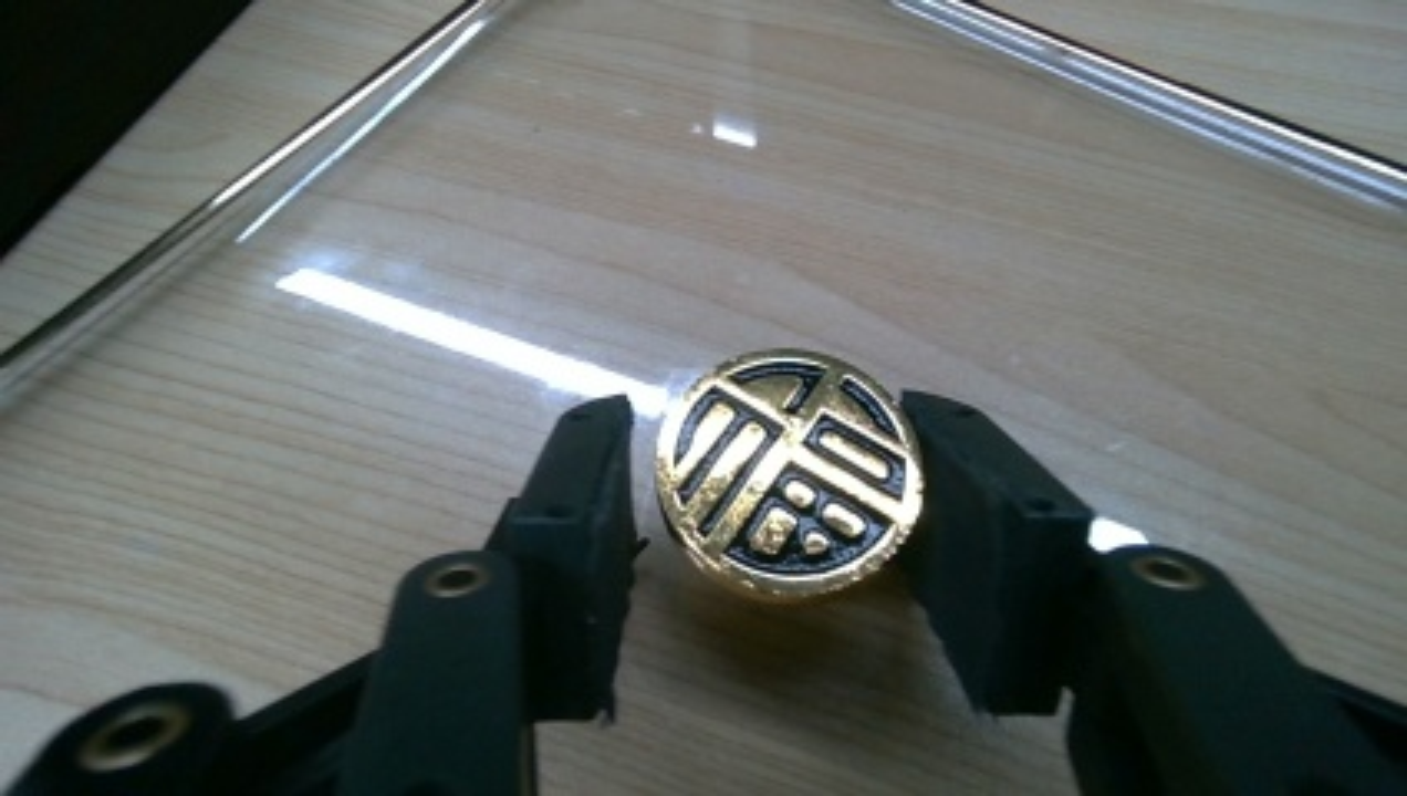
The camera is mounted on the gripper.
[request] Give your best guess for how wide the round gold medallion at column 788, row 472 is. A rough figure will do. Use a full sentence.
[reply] To fit around the round gold medallion at column 788, row 472, the fingers should spread 3 centimeters.
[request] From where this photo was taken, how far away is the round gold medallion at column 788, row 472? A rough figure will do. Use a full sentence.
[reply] In this image, the depth of the round gold medallion at column 788, row 472 is roughly 9 centimeters.
